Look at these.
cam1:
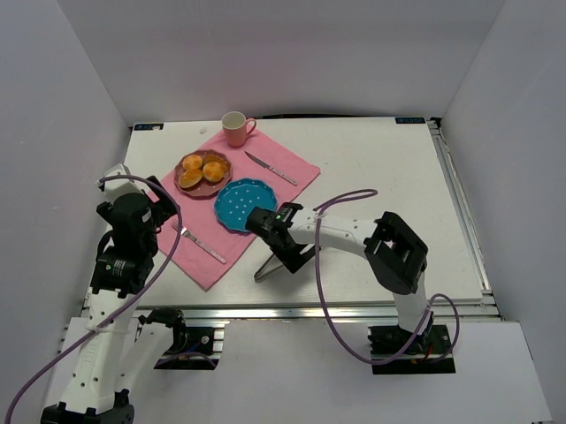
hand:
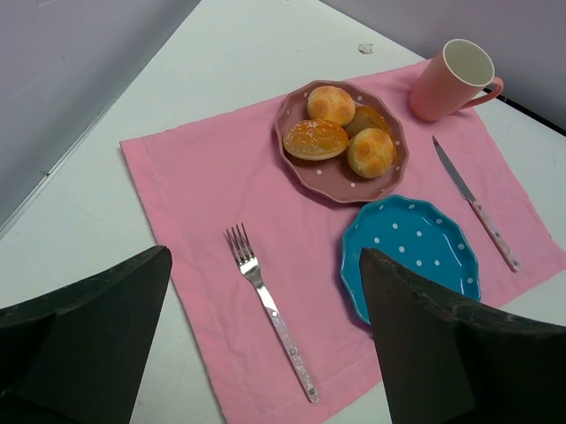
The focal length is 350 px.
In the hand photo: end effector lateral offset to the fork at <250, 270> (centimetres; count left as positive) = 2.6
